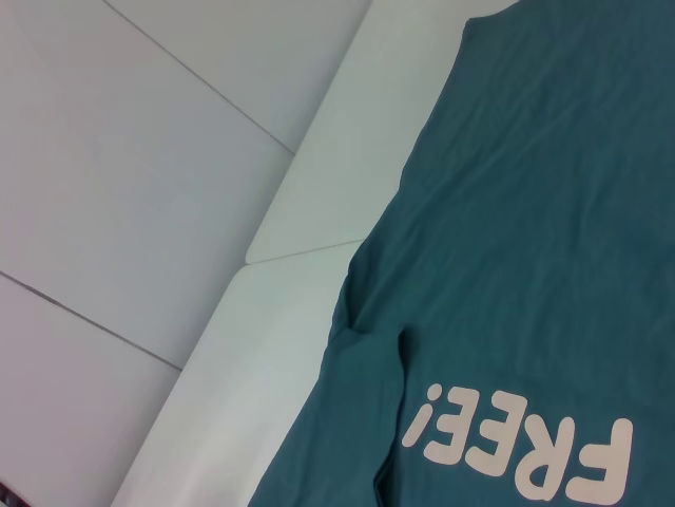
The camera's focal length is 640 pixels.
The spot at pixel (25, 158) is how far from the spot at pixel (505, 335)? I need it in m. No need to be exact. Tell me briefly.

approx 0.69 metres

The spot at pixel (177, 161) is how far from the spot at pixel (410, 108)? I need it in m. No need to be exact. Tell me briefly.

approx 0.37 metres

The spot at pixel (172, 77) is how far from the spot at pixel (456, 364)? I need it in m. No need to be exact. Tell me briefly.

approx 0.69 metres

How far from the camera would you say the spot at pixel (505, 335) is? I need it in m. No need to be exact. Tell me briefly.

Close to 0.45 metres.

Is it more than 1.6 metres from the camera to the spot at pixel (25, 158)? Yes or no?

No

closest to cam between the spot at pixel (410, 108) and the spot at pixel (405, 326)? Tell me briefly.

The spot at pixel (405, 326) is in front.

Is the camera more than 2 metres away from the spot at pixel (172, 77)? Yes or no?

No

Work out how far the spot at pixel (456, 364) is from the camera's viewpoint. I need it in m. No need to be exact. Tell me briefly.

Its depth is about 0.47 metres.

